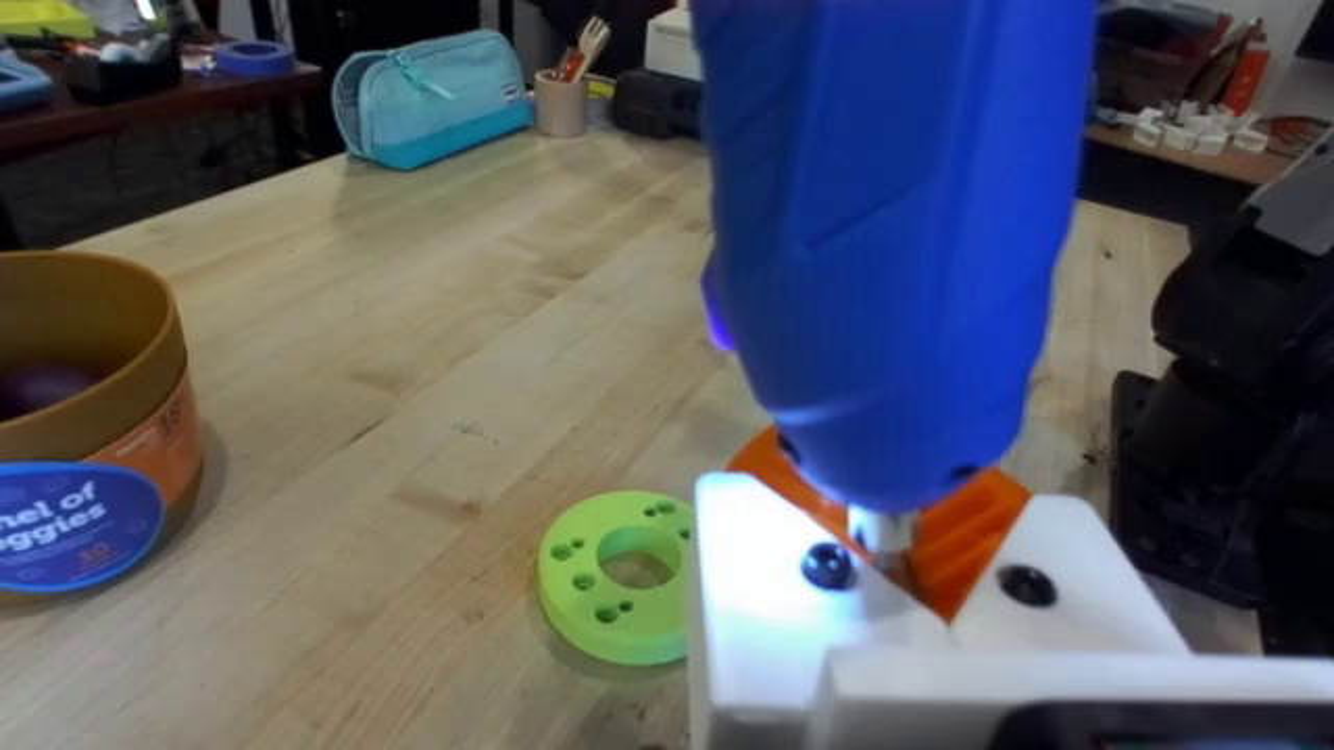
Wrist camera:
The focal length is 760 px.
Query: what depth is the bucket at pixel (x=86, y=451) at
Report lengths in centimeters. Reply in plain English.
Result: The distance from the camera to the bucket at pixel (x=86, y=451) is 28.5 cm.
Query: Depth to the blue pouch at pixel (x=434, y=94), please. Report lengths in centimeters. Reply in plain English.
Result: In this image, the depth of the blue pouch at pixel (x=434, y=94) is roughly 74.2 cm.
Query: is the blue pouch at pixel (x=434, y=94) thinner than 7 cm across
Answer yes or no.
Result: No
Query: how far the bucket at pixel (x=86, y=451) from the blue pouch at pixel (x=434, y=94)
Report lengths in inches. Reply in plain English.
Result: The direct distance between the bucket at pixel (x=86, y=451) and the blue pouch at pixel (x=434, y=94) works out to 21.7 in.
